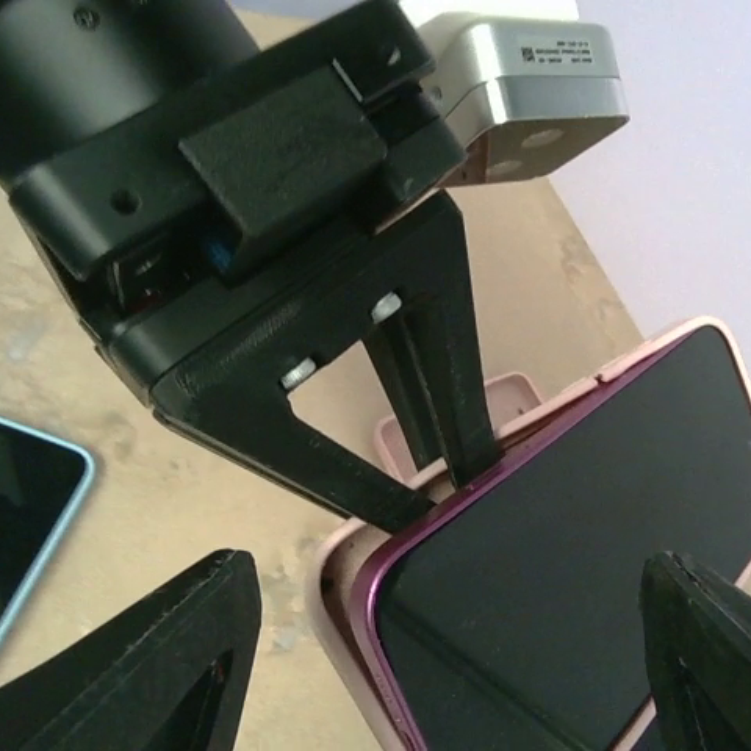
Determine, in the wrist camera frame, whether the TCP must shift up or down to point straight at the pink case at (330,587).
down
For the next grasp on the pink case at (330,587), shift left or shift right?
left
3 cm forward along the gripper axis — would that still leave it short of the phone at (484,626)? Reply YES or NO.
NO
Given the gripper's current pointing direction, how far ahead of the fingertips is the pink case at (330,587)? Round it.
approx. 2 cm
